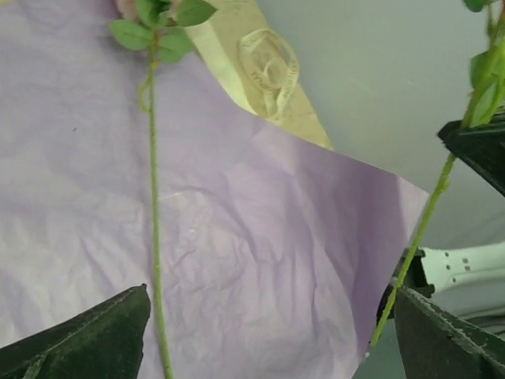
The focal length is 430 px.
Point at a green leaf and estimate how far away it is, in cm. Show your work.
Position in the image: (196, 10)
Endpoints: (176, 12), (214, 12)
Size in the image = 214 - 176 = 38 px
Real size ≈ 4.5 cm
Depth = focal length × real size / size in the image = 430 × 4.5 / 38 = 50.9 cm
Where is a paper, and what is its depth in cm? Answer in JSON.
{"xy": [9, 208], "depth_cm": 32.9}
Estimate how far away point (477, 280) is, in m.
0.552
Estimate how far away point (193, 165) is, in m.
0.503
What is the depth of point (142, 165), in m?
0.446
